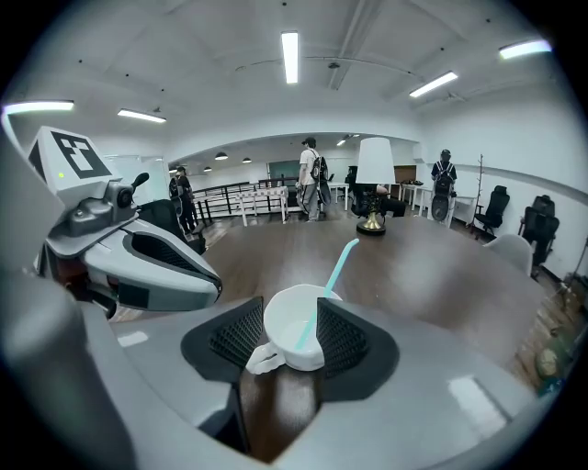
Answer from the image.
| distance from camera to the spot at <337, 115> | 2.9 m. |
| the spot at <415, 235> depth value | 0.5 m. |
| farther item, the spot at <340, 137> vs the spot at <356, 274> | The spot at <340, 137>. |
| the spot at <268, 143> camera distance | 3.9 m. |
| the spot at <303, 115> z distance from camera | 2.9 m. |
